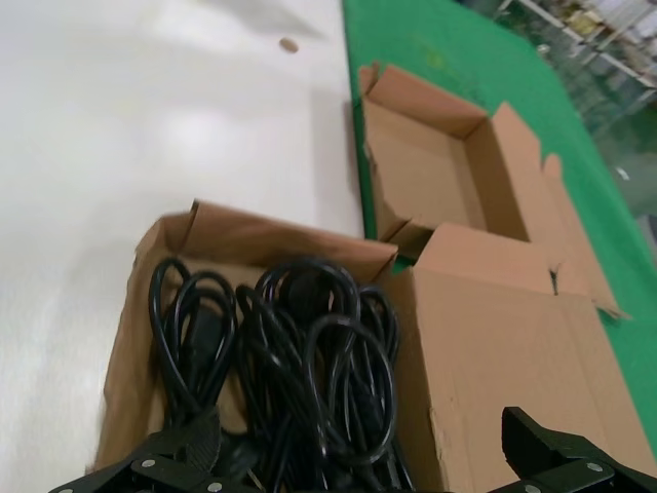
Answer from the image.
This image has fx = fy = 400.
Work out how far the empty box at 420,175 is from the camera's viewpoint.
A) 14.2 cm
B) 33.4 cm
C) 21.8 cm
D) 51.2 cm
D) 51.2 cm
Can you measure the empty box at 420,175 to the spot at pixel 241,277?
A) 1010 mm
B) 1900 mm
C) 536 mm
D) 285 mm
D) 285 mm
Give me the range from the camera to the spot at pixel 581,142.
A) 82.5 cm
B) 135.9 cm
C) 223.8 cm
A) 82.5 cm
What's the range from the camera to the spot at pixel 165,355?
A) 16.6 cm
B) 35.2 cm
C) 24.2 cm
C) 24.2 cm
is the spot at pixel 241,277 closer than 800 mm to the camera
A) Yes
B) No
A) Yes
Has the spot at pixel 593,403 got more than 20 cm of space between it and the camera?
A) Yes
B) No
A) Yes
